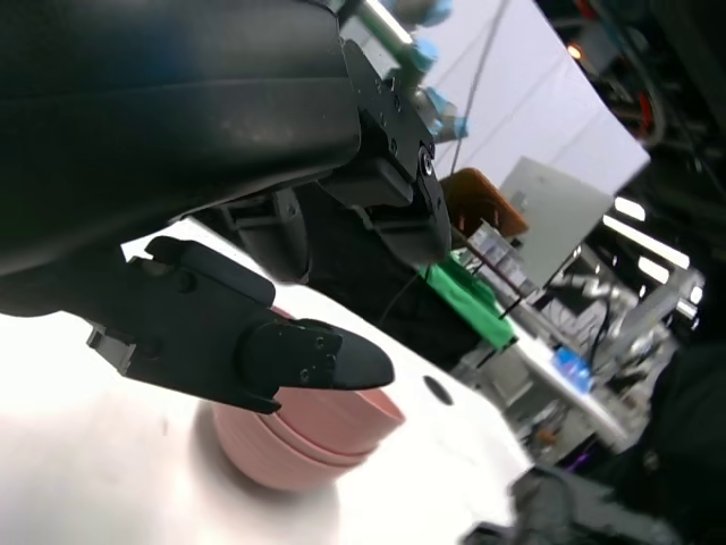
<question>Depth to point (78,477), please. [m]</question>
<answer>~0.23 metres</answer>
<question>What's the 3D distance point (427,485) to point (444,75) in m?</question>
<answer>~1.91 metres</answer>
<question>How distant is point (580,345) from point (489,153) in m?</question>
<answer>~1.79 metres</answer>
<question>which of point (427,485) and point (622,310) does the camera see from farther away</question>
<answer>point (622,310)</answer>
